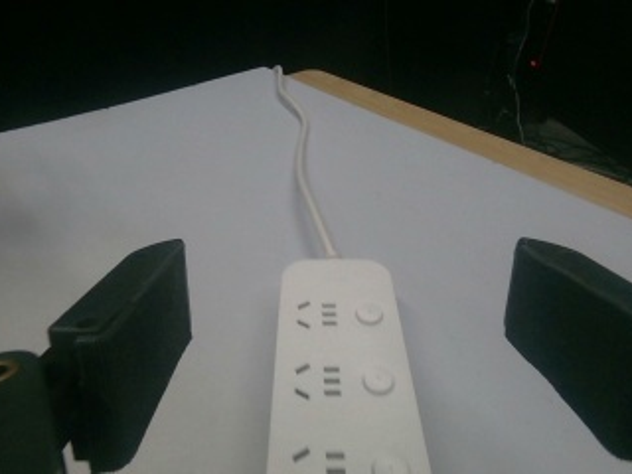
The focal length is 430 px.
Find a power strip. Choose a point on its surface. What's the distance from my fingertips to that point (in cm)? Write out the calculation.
Where the fingertips would meet: at (335, 269), depth ≈ 11.2 cm
Power strip: at (344, 415), depth ≈ 19.0 cm
Ahead = object depth - fingertip depth = 19.0 - 11.2 = 7.8 cm
Right of the fingertips ≈ 1.1 cm
Down from the fingertips ≈ 7.1 cm
Total distance = √(ahead² + right² + down²) = √(7.8² + 1.1² + 7.1²) = 10.6 cm
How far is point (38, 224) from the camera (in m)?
0.35
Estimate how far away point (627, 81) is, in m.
1.50
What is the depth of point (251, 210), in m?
0.37
